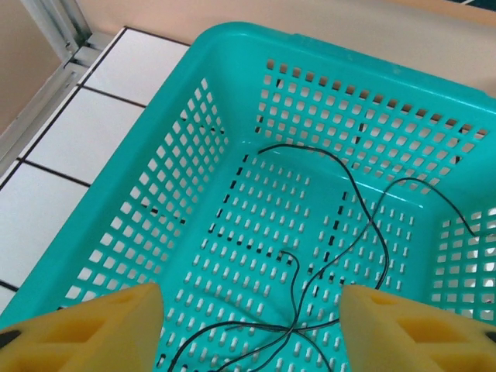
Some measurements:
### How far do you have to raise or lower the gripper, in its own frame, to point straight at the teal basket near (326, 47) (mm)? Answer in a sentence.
That's 65mm up, gripper frame.

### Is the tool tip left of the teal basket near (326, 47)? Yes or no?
yes

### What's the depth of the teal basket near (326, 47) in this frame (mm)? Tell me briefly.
Roughly 218mm.

